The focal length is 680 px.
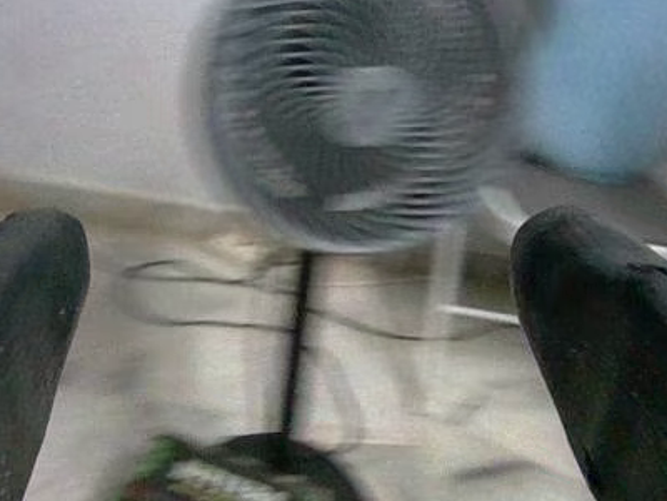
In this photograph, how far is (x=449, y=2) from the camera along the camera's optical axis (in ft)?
1.618

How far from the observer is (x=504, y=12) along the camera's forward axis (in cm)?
49.8

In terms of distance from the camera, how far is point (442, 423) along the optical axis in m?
1.139

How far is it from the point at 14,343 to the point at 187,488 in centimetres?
78.5

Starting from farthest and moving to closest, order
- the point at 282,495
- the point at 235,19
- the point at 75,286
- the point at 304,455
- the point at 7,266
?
the point at 304,455, the point at 282,495, the point at 235,19, the point at 75,286, the point at 7,266

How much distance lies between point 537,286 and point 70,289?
63mm

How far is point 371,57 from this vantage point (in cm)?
49.6

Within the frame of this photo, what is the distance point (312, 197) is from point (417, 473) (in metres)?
0.647

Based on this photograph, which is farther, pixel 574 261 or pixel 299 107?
pixel 299 107

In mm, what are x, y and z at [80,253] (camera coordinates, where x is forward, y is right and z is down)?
(95, -36, 0)

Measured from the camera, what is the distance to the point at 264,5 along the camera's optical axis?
467mm

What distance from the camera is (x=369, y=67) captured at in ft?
1.630

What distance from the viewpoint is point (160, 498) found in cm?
78.1

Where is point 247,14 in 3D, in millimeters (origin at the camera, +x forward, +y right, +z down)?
(467, -61, -166)

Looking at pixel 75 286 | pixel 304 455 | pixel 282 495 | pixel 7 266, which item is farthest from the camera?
pixel 304 455

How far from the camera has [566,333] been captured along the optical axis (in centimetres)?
8.9

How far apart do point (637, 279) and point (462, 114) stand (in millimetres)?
471

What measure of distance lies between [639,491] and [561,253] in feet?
0.097

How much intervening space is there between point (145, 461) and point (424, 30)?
593 millimetres

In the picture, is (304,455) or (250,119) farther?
(304,455)

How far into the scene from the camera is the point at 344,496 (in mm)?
959

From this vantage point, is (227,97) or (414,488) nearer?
(227,97)

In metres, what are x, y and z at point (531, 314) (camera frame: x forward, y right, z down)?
(0.099, 0.027, 0.009)
